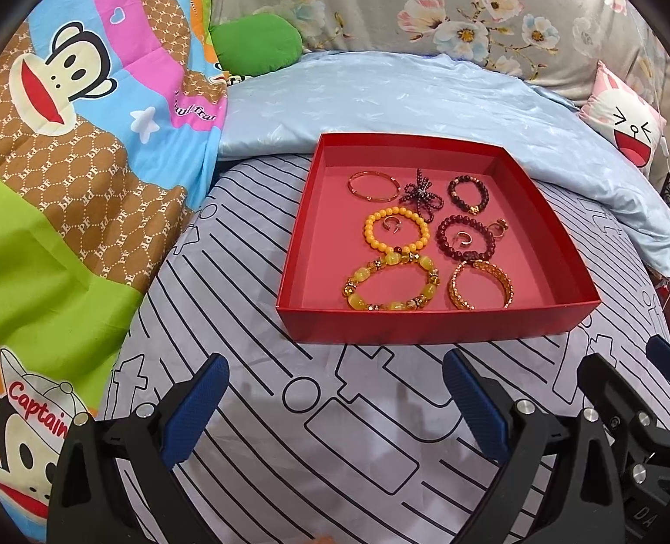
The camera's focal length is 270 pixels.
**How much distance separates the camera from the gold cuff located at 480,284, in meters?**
It's roughly 0.205 m from the lens.

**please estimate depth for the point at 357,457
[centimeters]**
Approximately 13.7 cm.

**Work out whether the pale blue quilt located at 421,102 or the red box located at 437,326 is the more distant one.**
The pale blue quilt, it's more distant.

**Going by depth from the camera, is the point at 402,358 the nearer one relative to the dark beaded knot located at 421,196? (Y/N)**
Y.

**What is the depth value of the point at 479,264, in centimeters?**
The point at 479,264 sits about 21.3 cm away.

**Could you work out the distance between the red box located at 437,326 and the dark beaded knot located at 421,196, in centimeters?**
That's roughly 15.9 cm.

